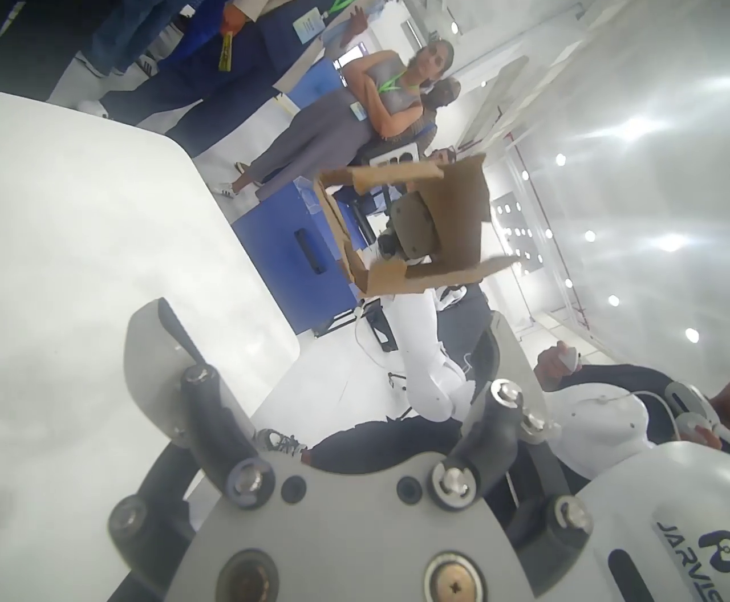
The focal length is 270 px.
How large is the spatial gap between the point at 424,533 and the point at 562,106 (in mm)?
6755

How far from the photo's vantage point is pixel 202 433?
6.5cm

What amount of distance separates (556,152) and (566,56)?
1604 millimetres

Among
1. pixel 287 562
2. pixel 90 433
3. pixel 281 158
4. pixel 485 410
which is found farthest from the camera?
pixel 281 158

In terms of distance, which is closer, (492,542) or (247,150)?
(492,542)

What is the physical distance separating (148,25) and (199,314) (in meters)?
1.702

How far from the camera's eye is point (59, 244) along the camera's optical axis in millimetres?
321

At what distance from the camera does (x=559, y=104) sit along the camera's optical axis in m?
4.564

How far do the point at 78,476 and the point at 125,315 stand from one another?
197 mm

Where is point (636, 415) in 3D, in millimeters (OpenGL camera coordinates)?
(383, -156, -342)

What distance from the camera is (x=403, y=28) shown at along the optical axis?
4.767 metres

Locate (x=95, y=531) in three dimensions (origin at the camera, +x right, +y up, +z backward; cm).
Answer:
(-25.6, -22.7, -23.8)

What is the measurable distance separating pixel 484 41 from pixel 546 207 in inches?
133.93

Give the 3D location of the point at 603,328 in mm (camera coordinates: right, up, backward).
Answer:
(5062, -572, -5299)

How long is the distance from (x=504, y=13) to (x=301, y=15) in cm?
500.4

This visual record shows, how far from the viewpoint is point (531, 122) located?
17.503ft

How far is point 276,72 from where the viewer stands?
1151 millimetres

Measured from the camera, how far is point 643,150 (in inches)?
137.01

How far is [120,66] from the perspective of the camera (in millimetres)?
1342

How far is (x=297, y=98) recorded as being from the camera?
13.169 feet

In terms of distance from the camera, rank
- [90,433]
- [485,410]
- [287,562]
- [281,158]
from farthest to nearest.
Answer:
1. [281,158]
2. [90,433]
3. [485,410]
4. [287,562]

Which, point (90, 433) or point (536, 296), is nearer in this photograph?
point (90, 433)
